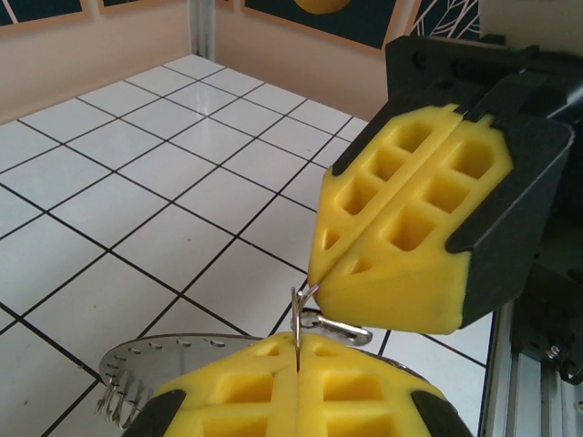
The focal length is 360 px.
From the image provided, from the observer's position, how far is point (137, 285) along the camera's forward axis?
366 mm

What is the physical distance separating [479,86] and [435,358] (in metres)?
0.319

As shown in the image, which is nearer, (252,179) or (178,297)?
(178,297)

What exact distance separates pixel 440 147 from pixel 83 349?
337 millimetres

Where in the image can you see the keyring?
(298, 314)

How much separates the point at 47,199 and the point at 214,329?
0.883 ft

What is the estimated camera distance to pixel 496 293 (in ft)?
0.334

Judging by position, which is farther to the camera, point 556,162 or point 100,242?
point 100,242

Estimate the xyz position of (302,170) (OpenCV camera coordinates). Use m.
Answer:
(0.020, -0.076, 0.549)

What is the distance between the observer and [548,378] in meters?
0.357

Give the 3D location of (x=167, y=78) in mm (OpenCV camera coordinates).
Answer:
(-240, -278, 702)

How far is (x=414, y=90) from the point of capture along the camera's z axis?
0.374 feet

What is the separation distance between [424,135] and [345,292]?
2.03 inches

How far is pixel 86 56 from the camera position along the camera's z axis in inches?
24.45

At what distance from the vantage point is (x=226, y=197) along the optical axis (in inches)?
18.94

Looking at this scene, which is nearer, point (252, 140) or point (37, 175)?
point (37, 175)

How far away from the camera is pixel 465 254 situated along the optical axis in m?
0.081

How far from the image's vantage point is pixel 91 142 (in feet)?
1.713
